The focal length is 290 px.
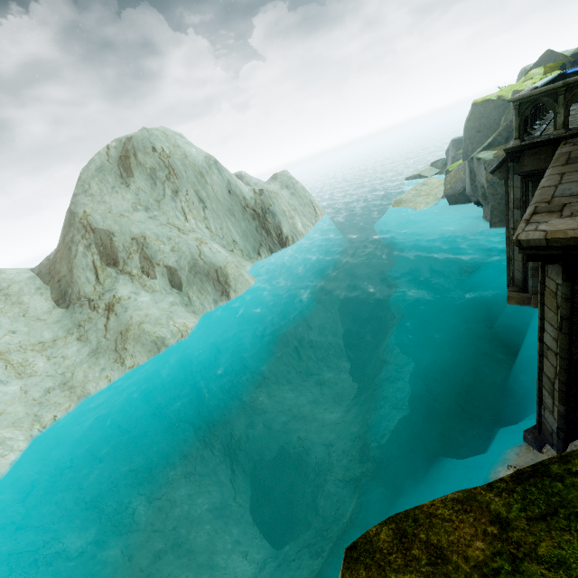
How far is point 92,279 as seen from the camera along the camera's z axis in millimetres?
19375

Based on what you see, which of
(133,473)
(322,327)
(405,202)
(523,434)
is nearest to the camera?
(523,434)

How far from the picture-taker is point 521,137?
8.76 m

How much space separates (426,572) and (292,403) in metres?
16.8

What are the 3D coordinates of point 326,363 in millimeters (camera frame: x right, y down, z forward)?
(3050, 6063, 23516)

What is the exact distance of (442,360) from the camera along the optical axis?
1461 centimetres

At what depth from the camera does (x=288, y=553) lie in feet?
40.8

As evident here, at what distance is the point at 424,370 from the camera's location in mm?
14406

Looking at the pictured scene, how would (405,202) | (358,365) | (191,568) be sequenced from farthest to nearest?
(405,202), (358,365), (191,568)

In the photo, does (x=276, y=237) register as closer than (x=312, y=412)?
No

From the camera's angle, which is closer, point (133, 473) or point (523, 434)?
point (523, 434)

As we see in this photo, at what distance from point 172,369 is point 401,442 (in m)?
12.6

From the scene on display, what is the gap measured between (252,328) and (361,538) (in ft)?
59.4

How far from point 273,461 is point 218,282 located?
11958 millimetres

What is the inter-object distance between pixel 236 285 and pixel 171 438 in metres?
10.3

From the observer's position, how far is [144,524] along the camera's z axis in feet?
41.6

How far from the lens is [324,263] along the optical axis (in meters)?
30.4

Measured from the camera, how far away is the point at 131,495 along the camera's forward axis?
43.9ft

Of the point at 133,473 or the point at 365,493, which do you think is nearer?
the point at 365,493

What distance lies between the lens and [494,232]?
17.3 meters

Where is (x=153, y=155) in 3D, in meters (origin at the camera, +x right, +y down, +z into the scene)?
(-11.17, -10.95, 23.75)

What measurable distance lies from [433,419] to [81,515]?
1535 cm

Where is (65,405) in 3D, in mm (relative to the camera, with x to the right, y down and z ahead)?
(-11360, 5898, 14688)
